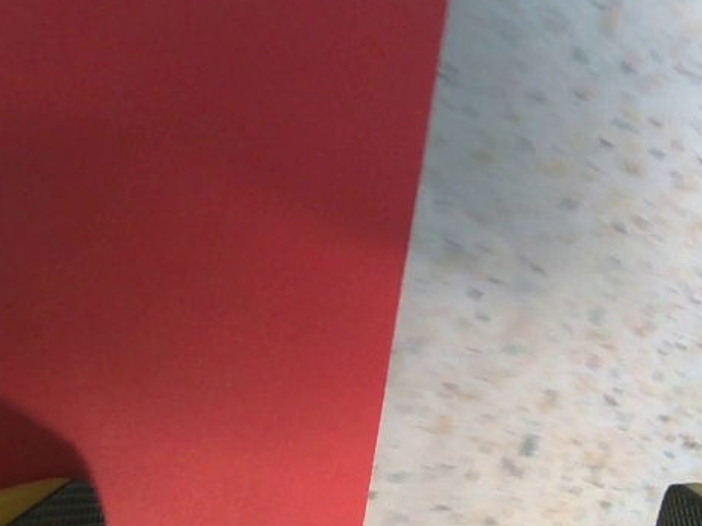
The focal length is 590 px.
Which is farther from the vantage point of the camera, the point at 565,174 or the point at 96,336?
the point at 565,174

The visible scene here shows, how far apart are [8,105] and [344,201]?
0.05m

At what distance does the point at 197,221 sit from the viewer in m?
0.09

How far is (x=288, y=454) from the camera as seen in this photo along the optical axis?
10.7 centimetres

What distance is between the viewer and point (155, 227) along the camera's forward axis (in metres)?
0.09

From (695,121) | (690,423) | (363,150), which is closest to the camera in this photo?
(363,150)

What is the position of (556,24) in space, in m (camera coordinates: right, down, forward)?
(0.040, -0.046, 0.114)

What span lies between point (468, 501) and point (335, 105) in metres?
0.09

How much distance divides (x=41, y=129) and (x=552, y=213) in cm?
9.4

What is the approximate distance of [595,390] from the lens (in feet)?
0.46

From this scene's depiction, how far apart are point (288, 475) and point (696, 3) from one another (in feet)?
0.43

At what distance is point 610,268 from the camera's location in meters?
0.13

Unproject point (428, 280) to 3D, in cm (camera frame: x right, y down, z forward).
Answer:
(1.5, 0.3, 11.2)

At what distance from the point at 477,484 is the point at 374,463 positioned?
0.093 feet

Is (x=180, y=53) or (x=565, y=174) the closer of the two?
(x=180, y=53)

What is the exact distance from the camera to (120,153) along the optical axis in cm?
8.7

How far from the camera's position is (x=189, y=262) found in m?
0.09

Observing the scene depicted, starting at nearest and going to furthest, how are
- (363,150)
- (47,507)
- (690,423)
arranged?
1. (47,507)
2. (363,150)
3. (690,423)

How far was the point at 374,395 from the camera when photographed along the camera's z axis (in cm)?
11.2

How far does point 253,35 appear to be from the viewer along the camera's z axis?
9.2 centimetres

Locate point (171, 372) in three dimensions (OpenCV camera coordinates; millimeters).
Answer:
(-29, 18, 95)

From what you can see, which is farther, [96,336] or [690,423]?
[690,423]
